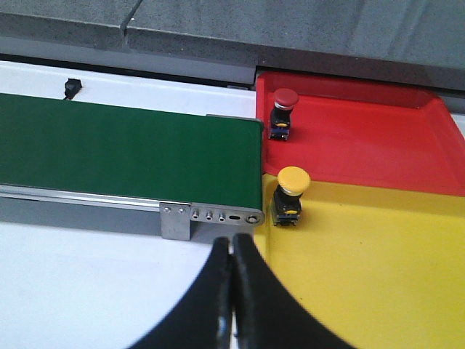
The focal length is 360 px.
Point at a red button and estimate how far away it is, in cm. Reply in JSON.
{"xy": [286, 97], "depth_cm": 51.3}
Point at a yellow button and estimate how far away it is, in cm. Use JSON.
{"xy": [293, 178], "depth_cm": 40.6}
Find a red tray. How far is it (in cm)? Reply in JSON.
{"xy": [360, 132], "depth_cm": 59.0}
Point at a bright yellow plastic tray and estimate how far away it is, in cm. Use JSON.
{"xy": [372, 258], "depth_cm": 42.7}
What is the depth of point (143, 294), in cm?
37.9
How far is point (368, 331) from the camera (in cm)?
36.9
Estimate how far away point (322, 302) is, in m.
0.386
